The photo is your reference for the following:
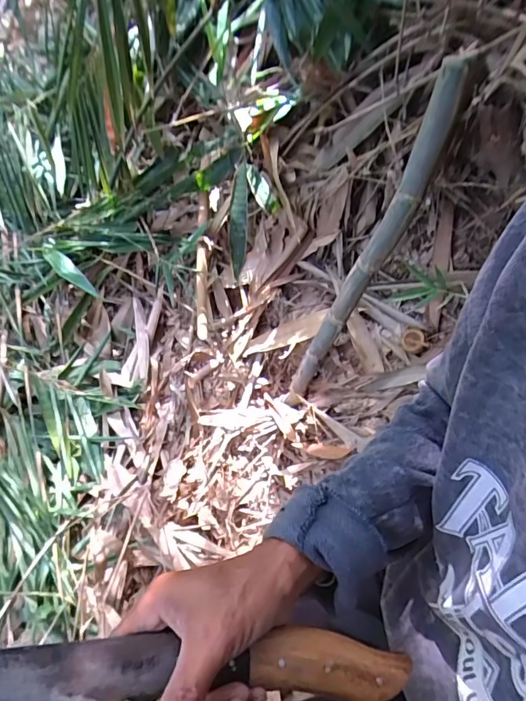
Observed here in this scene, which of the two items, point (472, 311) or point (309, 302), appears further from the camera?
point (309, 302)

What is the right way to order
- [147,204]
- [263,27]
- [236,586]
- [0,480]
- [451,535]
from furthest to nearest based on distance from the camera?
[147,204] > [0,480] > [263,27] > [451,535] > [236,586]

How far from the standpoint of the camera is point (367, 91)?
96.2 cm

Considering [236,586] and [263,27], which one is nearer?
[236,586]

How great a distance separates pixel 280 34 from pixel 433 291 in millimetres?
732

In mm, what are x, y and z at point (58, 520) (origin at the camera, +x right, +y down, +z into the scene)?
(-530, 439, 1180)

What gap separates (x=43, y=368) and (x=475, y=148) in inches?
50.99

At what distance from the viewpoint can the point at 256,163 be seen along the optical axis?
1.077 metres

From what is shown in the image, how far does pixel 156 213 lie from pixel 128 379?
477mm

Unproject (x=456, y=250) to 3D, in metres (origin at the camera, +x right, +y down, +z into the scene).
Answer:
(0.425, -0.219, 1.002)

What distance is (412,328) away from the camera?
100.6cm

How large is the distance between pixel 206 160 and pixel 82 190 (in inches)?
20.22

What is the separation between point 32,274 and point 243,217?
698 mm

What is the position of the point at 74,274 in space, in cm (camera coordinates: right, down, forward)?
(-54.2, -22.0, 131.2)

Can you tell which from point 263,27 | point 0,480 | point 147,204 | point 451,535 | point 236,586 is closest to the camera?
point 236,586

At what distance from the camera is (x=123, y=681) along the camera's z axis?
0.877 ft

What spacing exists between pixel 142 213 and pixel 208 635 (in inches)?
47.63

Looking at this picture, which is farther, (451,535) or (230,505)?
(230,505)

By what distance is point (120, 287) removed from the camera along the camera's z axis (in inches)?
55.22

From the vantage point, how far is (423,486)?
34.7cm

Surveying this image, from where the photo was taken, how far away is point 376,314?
3.370 ft

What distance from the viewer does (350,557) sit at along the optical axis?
311 millimetres

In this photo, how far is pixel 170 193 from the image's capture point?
3.969ft
